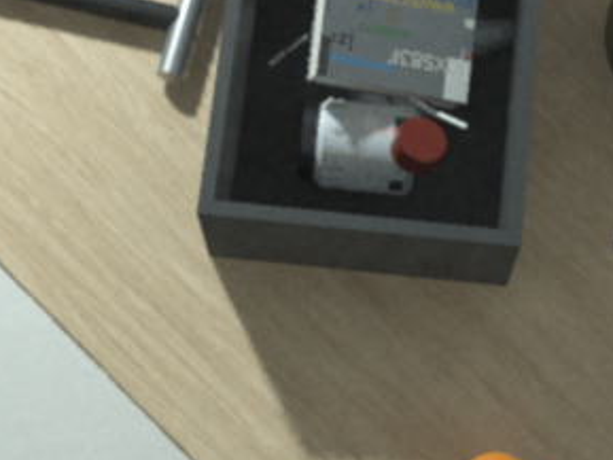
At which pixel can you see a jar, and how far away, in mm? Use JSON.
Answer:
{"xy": [353, 145], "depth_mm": 1349}

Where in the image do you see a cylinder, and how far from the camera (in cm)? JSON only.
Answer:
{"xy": [418, 145], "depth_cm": 131.7}

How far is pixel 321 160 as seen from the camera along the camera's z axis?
1.354 m

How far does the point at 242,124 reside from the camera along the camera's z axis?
4.711 feet

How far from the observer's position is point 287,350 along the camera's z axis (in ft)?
4.511

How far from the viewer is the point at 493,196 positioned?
4.626ft

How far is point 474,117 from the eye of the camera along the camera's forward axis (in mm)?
1433

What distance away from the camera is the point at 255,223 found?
4.254 feet

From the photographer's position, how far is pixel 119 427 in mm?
2159
